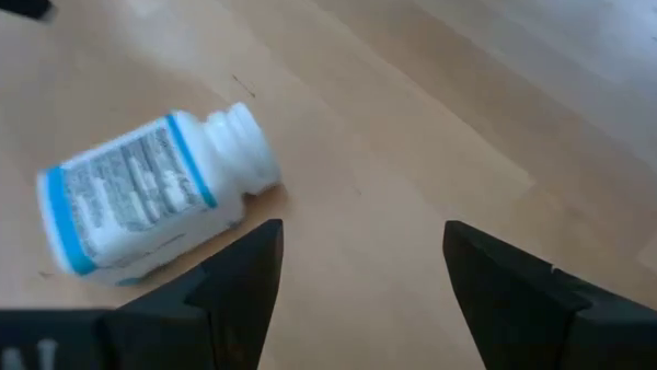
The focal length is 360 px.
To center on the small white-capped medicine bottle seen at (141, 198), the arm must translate left.
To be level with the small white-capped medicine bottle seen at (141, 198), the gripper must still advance 2.0 centimetres.
